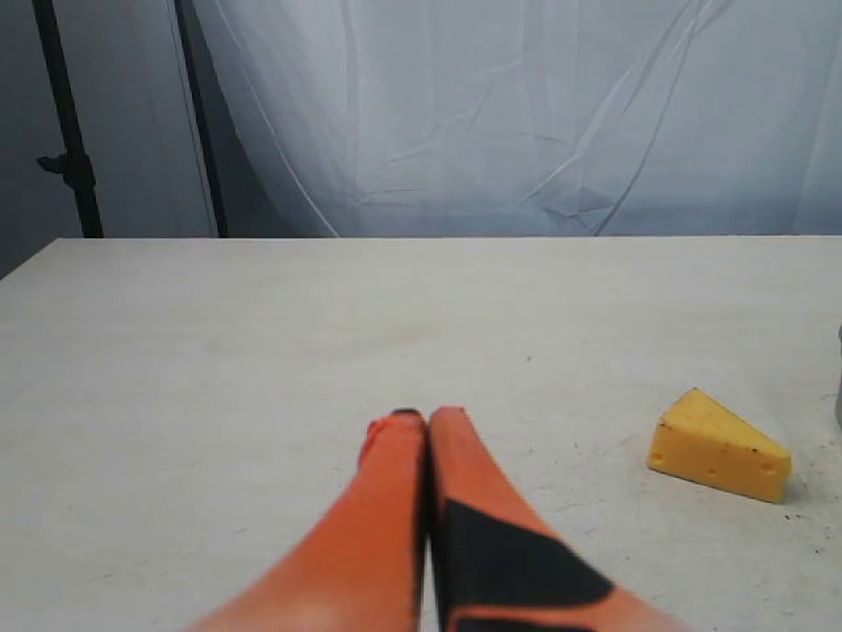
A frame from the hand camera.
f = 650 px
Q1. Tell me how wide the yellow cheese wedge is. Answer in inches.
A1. 1.7 in

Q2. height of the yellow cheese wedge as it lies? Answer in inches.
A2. 1.3 in

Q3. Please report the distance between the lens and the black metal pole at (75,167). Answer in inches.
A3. 28.4 in

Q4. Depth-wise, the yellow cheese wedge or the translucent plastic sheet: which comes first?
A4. the yellow cheese wedge

